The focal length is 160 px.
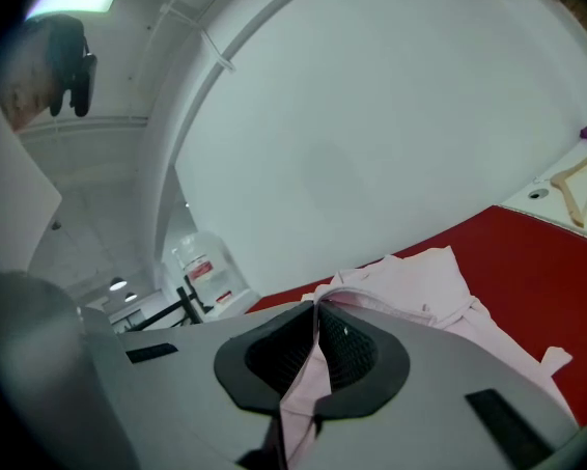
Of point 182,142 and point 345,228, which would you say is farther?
point 182,142

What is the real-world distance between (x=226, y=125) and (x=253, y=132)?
24.7 centimetres

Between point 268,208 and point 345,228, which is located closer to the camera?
point 345,228

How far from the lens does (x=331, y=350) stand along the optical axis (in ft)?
0.295

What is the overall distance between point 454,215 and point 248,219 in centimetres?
88.5

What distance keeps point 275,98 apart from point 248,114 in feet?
0.568

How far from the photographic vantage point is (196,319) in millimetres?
1951

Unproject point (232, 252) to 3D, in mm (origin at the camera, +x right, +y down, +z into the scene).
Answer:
(-398, 117, 1013)

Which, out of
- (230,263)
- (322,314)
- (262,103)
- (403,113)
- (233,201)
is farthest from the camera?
(230,263)

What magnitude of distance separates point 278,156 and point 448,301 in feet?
2.300

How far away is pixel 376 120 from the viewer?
0.380m

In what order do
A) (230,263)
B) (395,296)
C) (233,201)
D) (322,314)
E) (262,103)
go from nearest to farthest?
(322,314), (395,296), (262,103), (233,201), (230,263)

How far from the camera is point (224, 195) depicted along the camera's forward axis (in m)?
0.895

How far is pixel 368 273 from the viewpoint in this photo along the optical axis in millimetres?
459

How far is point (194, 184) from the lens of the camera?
1088 mm

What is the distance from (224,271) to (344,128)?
96.6cm

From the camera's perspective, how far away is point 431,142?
311mm

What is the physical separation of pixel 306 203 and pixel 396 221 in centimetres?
34.0

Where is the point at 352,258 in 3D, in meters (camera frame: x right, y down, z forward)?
(0.222, 0.094, 0.570)

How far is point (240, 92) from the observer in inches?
25.00

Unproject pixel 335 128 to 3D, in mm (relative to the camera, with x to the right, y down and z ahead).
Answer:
(137, -370, 459)

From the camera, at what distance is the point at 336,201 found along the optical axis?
540 mm

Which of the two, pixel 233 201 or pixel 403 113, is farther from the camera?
pixel 233 201
